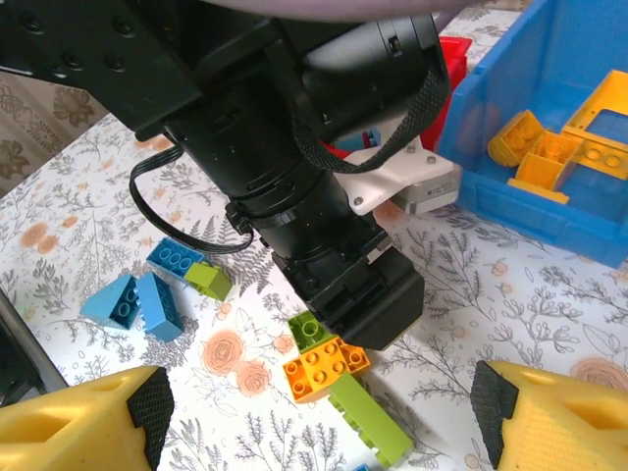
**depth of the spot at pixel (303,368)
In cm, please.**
Roughly 29.8 centimeters

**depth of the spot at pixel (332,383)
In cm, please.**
Roughly 28.3 centimeters

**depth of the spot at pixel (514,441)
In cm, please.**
Roughly 7.6 centimeters

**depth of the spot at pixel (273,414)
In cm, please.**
Roughly 30.1 centimeters

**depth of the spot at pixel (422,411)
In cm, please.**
Roughly 27.6 centimeters

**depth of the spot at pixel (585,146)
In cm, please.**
Roughly 33.5 centimeters

